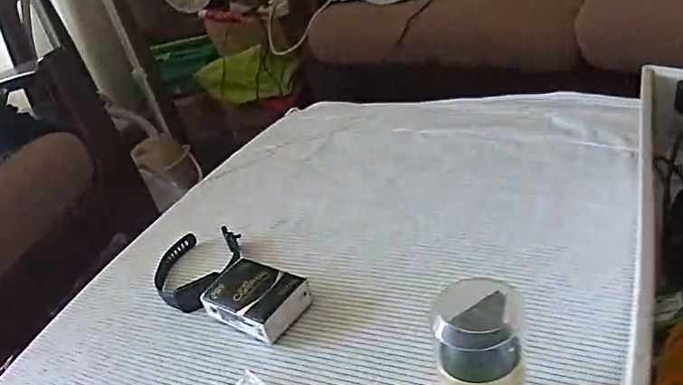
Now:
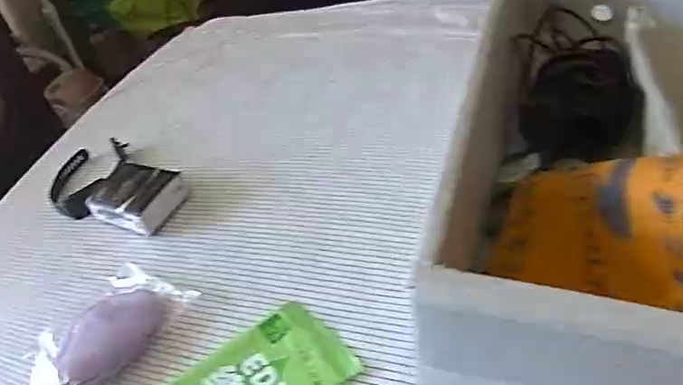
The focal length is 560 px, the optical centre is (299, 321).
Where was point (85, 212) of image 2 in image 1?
[197, 307]
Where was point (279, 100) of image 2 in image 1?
[401, 203]
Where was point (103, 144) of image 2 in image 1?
[212, 231]
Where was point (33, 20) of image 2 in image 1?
[122, 80]
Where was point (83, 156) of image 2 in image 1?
[190, 241]
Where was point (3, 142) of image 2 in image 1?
[88, 205]
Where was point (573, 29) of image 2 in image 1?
out of view
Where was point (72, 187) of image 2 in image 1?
[181, 277]
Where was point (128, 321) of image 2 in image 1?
out of view
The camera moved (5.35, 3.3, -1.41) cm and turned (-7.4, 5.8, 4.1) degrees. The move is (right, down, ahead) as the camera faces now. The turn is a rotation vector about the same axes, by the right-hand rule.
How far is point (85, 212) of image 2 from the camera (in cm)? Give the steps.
In image 1: (197, 307)
Lens distortion: too large to triangulate
Depth ~ 47.3 cm
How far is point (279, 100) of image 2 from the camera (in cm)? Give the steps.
In image 1: (401, 203)
Lens distortion: too large to triangulate
Depth ~ 50.9 cm
